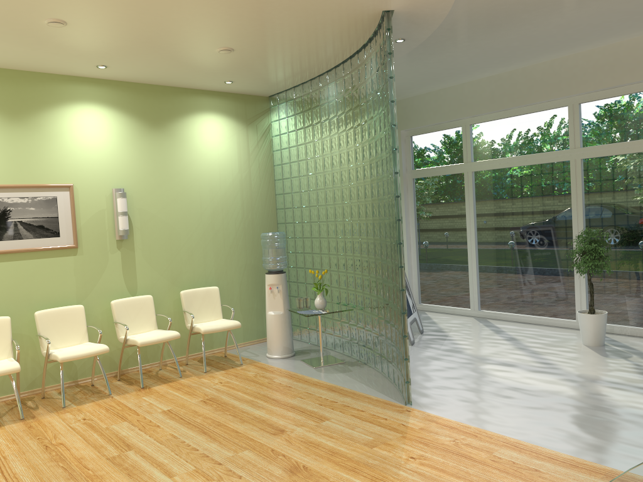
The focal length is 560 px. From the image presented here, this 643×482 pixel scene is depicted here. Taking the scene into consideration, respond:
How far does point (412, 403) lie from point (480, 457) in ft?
3.77

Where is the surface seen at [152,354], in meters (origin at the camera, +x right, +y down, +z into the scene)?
(-2.00, 1.34, 6.61)

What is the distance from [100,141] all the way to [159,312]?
2088 millimetres

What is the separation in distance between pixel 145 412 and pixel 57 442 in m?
0.78

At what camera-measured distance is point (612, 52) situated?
6582 mm

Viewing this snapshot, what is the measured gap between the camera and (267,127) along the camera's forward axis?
301 inches

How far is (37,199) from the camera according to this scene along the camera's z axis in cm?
581

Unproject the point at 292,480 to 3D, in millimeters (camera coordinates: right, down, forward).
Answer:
(-183, 1532, 3561)

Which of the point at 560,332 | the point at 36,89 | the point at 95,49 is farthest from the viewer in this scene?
the point at 560,332

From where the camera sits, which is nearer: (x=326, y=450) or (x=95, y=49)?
(x=326, y=450)

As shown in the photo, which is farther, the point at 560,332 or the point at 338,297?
the point at 560,332

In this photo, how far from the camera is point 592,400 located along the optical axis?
467 cm

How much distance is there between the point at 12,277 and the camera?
567 centimetres

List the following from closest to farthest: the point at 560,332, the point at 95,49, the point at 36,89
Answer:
the point at 95,49, the point at 36,89, the point at 560,332

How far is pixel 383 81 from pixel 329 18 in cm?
72

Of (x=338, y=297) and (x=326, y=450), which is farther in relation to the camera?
(x=338, y=297)

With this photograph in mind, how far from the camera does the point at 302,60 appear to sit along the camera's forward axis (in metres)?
5.98

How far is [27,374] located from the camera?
5.76 metres

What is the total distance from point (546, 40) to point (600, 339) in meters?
3.45

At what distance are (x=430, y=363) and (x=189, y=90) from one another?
4355 mm

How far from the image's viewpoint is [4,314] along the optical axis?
5.62m

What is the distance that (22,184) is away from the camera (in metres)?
5.73

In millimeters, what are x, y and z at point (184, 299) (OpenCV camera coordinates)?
(-1626, 699, 6631)
